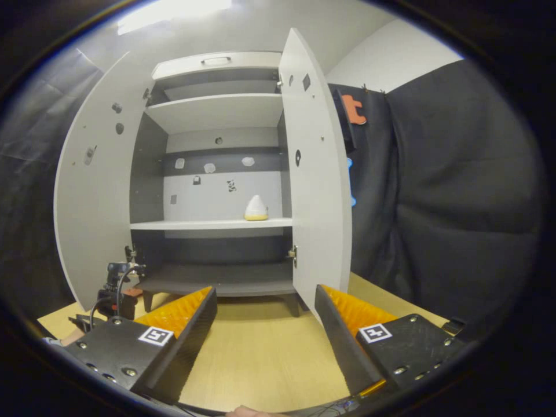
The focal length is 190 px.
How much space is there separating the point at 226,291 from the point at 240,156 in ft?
1.910

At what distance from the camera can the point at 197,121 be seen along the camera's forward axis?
624 mm

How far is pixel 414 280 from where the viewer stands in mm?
789

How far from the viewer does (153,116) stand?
0.499 m

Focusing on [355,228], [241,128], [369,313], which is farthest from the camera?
[355,228]

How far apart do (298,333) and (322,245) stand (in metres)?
0.291

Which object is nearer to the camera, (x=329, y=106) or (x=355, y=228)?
(x=329, y=106)

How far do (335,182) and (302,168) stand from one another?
0.149 metres

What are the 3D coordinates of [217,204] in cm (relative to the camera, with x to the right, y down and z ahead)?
(-24.2, -2.1, 71.7)

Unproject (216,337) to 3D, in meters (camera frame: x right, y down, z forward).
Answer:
(-0.141, 0.357, 0.328)

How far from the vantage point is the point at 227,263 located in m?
0.656

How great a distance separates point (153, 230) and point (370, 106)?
1402 mm

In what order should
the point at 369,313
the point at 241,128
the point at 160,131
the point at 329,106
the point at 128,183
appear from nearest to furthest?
1. the point at 369,313
2. the point at 329,106
3. the point at 128,183
4. the point at 160,131
5. the point at 241,128

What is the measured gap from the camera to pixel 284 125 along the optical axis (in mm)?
571

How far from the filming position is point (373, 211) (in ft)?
3.020

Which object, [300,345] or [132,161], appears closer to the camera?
[300,345]

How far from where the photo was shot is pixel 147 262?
0.471 m

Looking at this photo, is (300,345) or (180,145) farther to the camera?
(180,145)

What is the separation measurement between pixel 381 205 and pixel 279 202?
0.616 m

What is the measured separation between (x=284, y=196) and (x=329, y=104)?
0.473 m

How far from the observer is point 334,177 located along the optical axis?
0.789 ft

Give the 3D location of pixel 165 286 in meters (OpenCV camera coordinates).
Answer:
(-0.296, 0.239, 0.389)

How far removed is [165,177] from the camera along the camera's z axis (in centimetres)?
68.0
